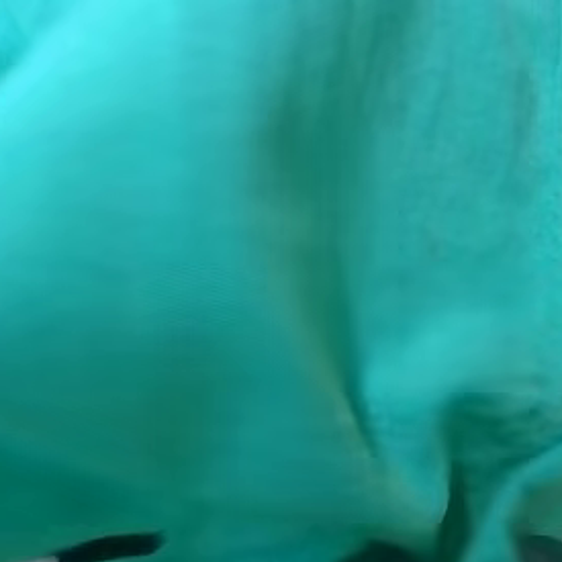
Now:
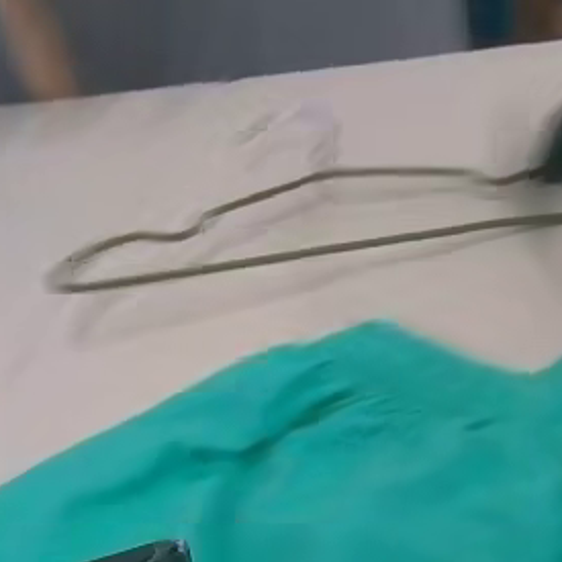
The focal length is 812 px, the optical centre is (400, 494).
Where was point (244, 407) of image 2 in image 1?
out of view
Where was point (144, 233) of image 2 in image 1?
out of view
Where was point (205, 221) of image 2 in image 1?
out of view
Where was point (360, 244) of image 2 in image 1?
out of view
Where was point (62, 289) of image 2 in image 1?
out of view
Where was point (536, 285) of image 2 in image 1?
out of view
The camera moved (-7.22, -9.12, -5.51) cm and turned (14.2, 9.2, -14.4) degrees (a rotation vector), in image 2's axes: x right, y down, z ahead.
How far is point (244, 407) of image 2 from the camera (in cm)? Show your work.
Same point in image 1: out of view, so can't triangulate
Depth ≈ 29.5 cm
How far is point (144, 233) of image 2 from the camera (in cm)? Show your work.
Same point in image 1: out of view, so can't triangulate
Depth ≈ 44.3 cm
